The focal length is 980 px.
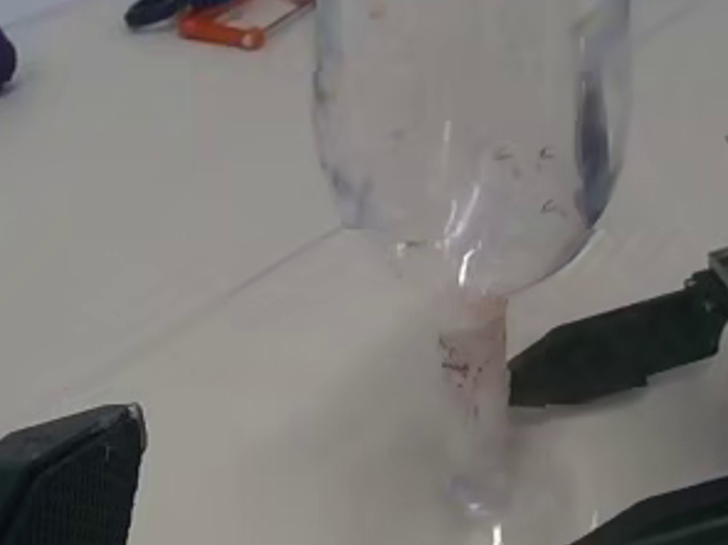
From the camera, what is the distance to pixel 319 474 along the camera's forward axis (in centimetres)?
30.0

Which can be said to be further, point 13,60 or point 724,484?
point 13,60

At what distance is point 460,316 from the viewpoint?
0.711 feet

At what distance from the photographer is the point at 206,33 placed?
660 millimetres

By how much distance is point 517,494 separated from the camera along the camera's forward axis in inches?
11.25

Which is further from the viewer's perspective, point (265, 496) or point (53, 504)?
point (265, 496)

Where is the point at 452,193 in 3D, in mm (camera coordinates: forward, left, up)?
(189, -17, 15)

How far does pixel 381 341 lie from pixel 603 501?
0.109 metres

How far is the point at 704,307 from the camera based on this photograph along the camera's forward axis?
301mm

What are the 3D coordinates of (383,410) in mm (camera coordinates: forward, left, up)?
(324, -7, -47)

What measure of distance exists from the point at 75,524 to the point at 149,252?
354mm

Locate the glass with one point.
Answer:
[460,178]

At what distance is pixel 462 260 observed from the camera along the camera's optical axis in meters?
0.195

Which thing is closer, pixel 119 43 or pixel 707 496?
pixel 707 496

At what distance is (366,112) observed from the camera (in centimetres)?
18.6

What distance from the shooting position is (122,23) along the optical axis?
715 mm

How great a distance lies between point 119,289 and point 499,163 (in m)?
0.253

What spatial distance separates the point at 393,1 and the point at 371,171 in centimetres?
3.2
